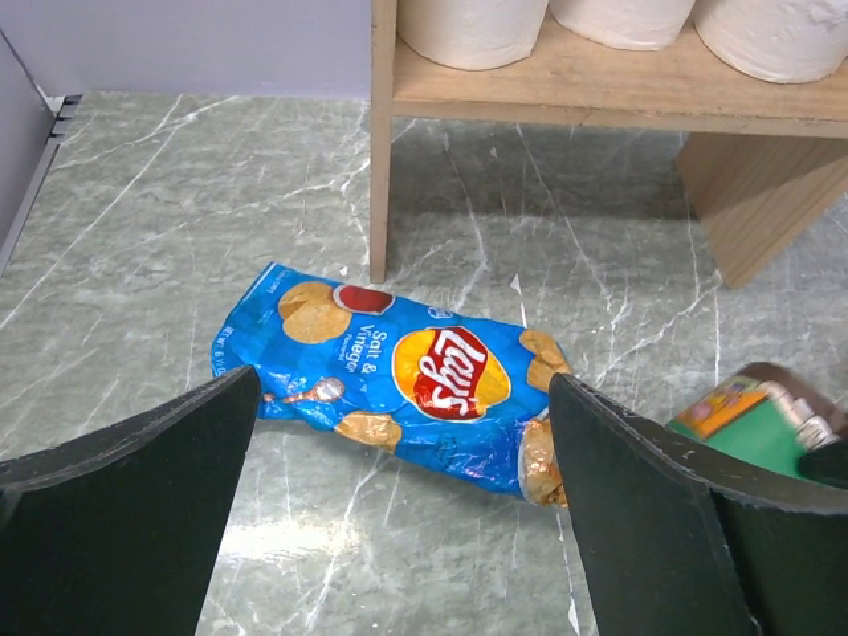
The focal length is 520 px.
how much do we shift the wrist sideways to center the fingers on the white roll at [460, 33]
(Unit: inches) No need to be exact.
Right 1 in

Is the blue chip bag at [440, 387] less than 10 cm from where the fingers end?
No

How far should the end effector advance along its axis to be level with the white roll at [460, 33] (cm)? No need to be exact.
29 cm

